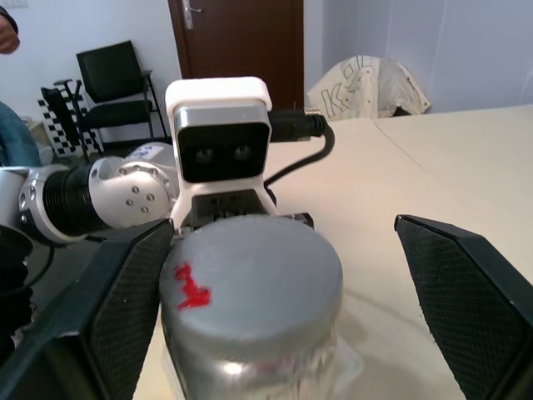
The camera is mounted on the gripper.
Q: Teleop here, how wide is the grey lid so I can set the jaws, in meters? Just the number.
A: 0.046
